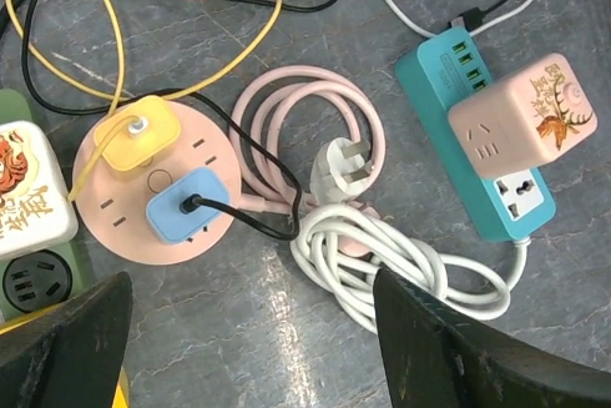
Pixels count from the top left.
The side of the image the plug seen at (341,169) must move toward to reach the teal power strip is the right.
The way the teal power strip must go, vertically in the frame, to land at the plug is down.
